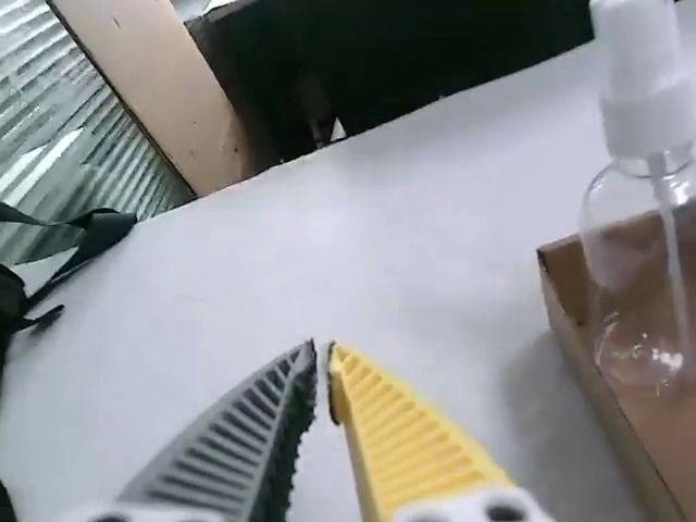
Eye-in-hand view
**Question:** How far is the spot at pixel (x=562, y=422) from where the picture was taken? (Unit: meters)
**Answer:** 0.200 meters.

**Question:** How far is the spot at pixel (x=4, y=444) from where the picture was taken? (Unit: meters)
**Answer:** 0.344 meters.

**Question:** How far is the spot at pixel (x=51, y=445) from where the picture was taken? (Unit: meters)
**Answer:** 0.321 meters.

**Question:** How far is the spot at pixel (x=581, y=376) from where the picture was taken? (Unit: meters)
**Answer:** 0.202 meters.

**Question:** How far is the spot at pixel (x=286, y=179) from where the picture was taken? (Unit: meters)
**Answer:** 0.446 meters.

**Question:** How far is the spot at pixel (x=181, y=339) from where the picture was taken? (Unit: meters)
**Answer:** 0.343 meters.

